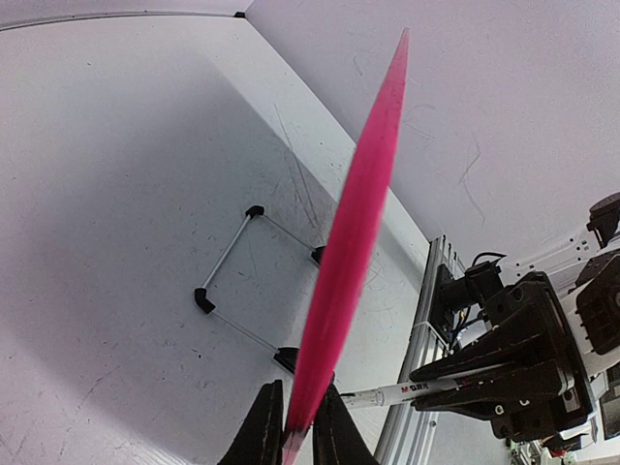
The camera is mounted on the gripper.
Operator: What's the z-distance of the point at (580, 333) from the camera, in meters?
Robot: Around 0.143 m.
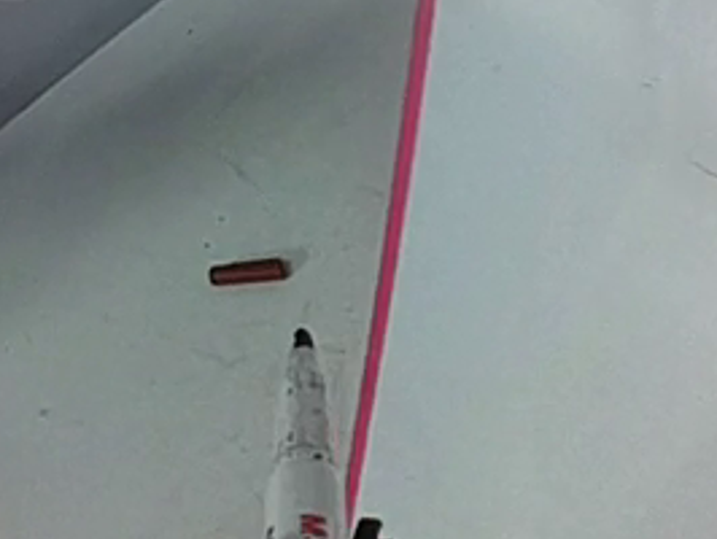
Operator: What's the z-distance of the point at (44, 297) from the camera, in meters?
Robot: Around 0.545 m.
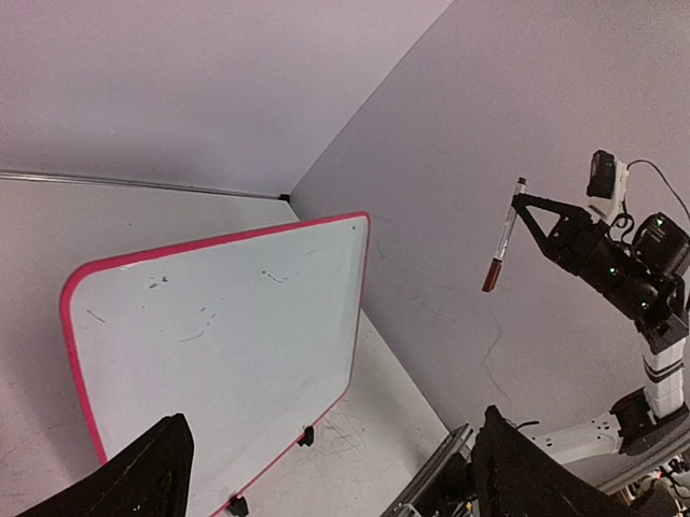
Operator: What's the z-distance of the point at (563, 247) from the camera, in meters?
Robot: Around 0.342 m.
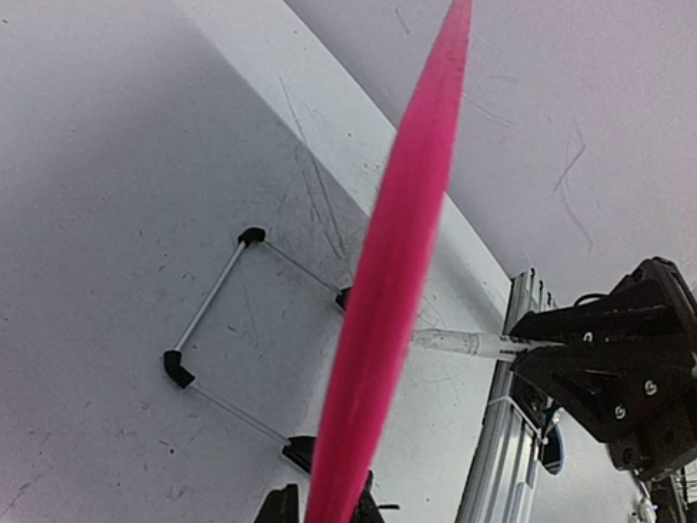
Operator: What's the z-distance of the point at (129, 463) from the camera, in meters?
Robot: Around 0.242 m.
